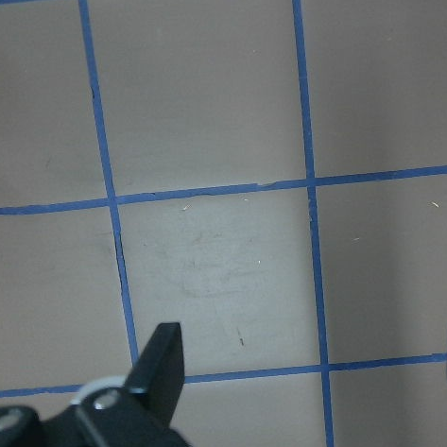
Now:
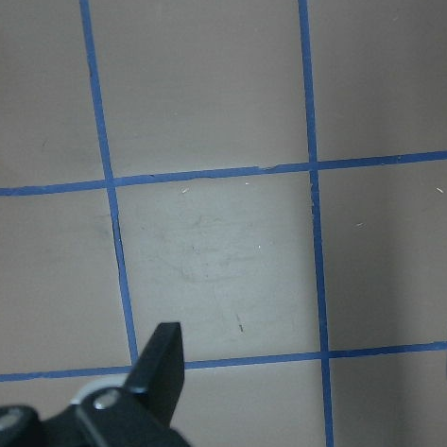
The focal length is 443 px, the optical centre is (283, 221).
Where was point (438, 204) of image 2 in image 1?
[433, 218]
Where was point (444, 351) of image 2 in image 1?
[443, 362]
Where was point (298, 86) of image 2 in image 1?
[295, 105]
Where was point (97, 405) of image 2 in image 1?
on the gripper
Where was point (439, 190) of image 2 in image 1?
[435, 204]
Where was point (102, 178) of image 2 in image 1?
[104, 196]
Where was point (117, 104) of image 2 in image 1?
[119, 124]
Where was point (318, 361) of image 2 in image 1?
[319, 374]
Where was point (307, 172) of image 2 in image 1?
[305, 188]
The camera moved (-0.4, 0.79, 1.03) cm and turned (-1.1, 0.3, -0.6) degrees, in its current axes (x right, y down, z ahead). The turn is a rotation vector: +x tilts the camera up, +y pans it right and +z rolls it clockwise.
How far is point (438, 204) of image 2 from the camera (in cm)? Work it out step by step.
Match in image 1: (433, 218)
Lens distortion: small
Corrected for the turn = (433, 218) rotated by (1.1, -0.3, 0.6) degrees = (431, 211)
Shift in x = 431 - 438 = -7 px, too small to triangulate
Depth ≈ 52.5 cm
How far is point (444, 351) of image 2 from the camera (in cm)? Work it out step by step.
Match in image 1: (443, 362)
Lens distortion: small
Corrected for the turn = (443, 362) rotated by (1.1, -0.3, 0.6) degrees = (438, 354)
Shift in x = 438 - 444 = -6 px, too small to triangulate
Depth ≈ 55.9 cm
